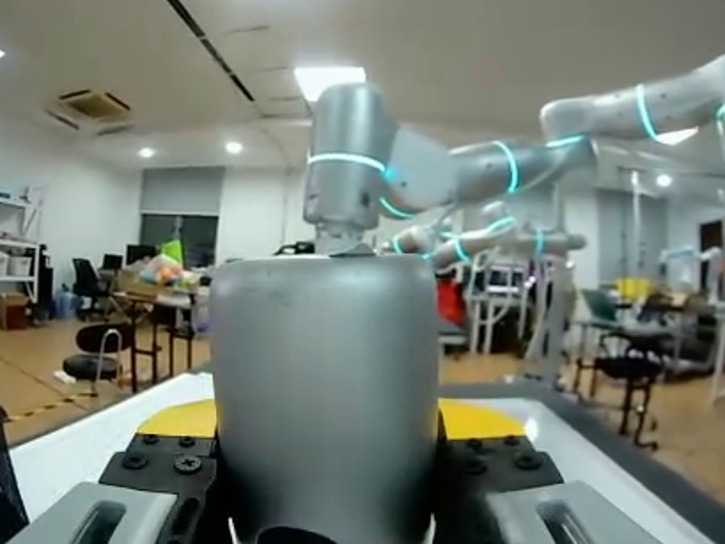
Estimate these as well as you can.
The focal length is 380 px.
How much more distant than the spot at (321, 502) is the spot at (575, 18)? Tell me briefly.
The depth of the spot at (575, 18) exceeds that of the spot at (321, 502) by 1.70 metres.

